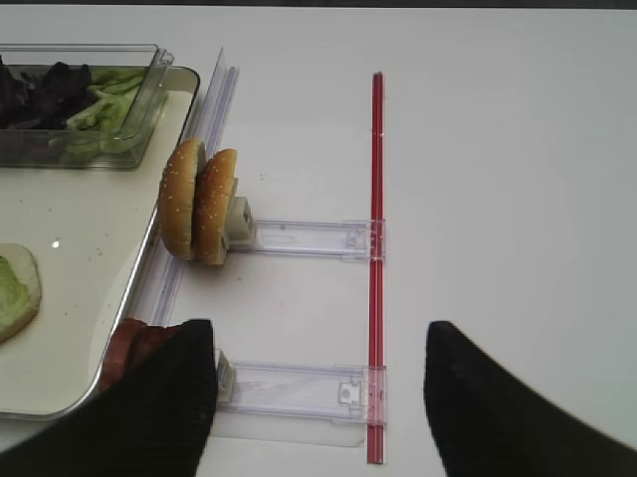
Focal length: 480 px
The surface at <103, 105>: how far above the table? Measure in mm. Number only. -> 26
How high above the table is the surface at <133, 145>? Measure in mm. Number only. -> 22
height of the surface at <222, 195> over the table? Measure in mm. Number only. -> 78
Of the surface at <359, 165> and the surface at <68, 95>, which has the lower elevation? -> surface at <359, 165>
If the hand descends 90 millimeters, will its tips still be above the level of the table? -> Yes.
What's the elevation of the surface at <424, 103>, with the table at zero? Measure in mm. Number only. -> 0
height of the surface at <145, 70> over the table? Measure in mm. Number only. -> 30
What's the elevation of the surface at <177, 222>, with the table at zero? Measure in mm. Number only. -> 72
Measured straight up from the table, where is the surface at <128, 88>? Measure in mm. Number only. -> 28
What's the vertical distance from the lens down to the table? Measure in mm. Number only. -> 336
